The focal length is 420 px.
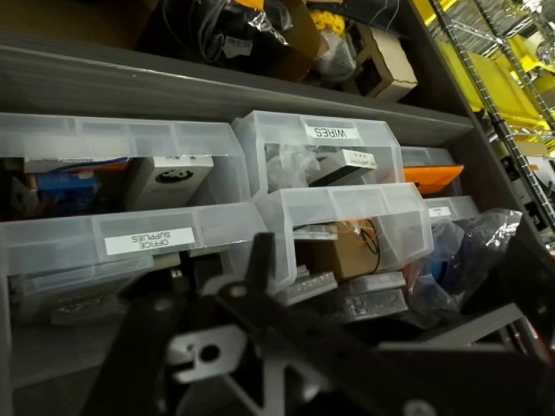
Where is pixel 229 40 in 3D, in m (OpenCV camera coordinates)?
(-0.082, -0.294, 0.755)

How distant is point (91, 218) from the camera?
442 mm

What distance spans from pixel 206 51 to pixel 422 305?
58.9 centimetres

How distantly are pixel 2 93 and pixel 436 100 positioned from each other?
877mm

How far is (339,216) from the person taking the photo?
22.44 inches

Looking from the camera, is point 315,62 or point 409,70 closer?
point 315,62

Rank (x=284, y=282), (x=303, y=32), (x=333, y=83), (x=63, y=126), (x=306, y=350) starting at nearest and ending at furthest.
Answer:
(x=306, y=350), (x=63, y=126), (x=284, y=282), (x=303, y=32), (x=333, y=83)

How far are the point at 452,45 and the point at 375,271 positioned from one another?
2.486ft

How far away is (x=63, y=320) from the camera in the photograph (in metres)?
0.577

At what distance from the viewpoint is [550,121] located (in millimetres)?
1270

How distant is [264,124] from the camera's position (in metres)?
0.579

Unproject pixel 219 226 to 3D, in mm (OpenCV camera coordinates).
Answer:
(-68, 22, 512)

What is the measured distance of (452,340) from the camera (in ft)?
1.858

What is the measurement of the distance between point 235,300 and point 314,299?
2.183 ft

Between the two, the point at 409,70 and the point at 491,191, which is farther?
the point at 409,70

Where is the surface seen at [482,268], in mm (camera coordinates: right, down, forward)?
(429, 128, 856)

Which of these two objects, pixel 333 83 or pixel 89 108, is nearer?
pixel 89 108

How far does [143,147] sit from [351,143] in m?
0.311

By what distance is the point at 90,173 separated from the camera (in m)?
0.563

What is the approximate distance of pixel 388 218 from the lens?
0.703m

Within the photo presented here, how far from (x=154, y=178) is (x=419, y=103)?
721 mm

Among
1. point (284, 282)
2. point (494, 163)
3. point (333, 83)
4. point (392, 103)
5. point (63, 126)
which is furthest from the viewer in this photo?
point (333, 83)

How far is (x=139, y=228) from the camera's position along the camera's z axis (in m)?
0.463
